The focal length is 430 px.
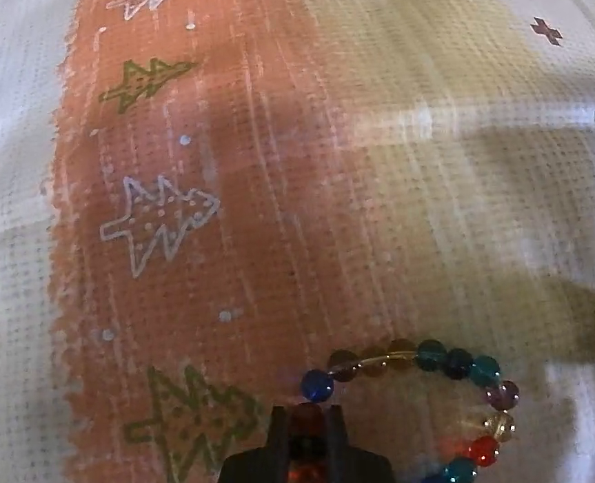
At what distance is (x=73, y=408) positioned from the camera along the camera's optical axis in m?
0.110

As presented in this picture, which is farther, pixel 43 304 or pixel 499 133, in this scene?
pixel 499 133

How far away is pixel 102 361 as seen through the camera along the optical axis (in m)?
0.117

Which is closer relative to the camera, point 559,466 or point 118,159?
point 559,466

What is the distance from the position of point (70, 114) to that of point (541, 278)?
189mm

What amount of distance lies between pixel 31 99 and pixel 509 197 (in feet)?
0.657

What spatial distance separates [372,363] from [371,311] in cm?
1.6

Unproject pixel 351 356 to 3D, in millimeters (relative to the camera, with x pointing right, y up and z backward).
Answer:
(16, -33, -120)

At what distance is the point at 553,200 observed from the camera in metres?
0.137

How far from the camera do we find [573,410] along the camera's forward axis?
0.361 ft

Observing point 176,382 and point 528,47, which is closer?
point 176,382

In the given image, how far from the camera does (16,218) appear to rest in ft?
0.441

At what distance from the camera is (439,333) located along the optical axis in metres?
0.121

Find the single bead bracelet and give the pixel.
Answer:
(436,415)

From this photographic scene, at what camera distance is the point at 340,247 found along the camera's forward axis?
0.434 ft

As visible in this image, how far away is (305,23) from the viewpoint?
0.555 ft

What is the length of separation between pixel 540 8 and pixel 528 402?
0.672 ft

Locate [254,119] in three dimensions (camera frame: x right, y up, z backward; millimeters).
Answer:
(-16, 44, -149)

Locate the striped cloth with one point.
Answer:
[367, 139]
